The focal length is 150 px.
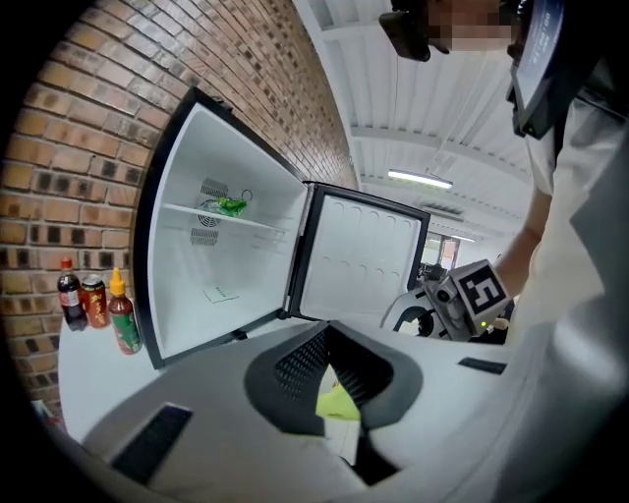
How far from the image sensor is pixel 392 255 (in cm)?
44.7

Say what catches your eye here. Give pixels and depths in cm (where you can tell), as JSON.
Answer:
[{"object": "open white fridge", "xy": [186, 284], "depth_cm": 34.1}, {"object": "red can", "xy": [94, 301]}, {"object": "fridge door", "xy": [363, 265], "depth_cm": 45.5}]

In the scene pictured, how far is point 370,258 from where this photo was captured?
0.454 meters

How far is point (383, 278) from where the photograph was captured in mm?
448

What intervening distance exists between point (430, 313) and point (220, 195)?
0.574 meters

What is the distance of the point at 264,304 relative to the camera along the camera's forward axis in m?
0.463

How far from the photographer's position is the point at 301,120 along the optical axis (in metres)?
0.782

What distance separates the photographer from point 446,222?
333.3cm

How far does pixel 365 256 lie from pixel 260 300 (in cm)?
38.4

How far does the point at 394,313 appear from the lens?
18.1 cm

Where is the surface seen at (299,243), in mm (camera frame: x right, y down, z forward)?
(-73, -16, 458)

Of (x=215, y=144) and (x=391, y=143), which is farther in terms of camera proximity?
(x=391, y=143)

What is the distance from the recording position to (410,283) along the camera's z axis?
435 millimetres

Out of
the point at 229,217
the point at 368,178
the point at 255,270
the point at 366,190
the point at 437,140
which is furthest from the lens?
the point at 366,190

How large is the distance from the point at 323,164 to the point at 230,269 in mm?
1211

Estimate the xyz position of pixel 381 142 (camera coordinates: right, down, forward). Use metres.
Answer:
(0.919, -1.643, 1.927)

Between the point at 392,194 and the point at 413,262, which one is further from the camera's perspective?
the point at 392,194

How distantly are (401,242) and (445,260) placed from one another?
458.2cm
